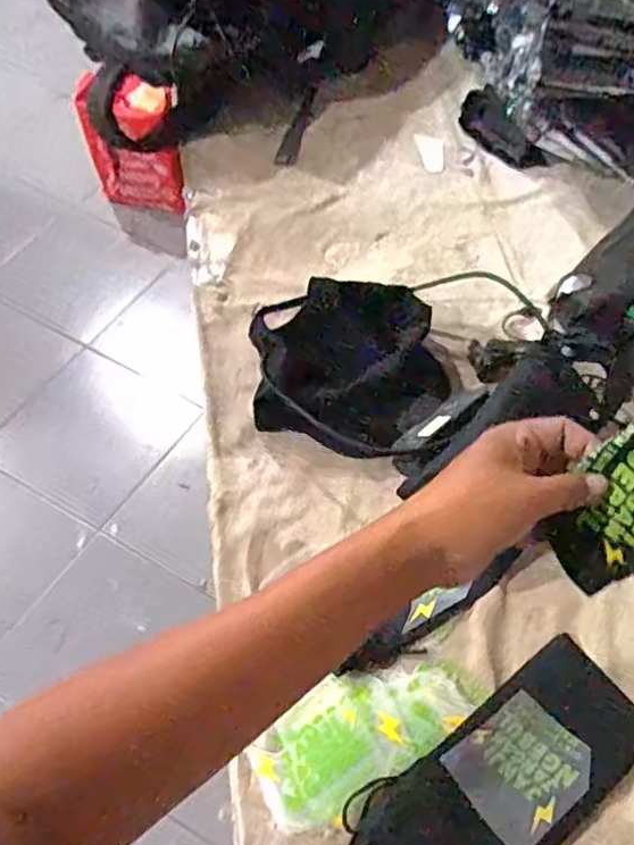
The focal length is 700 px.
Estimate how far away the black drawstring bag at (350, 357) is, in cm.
66.3
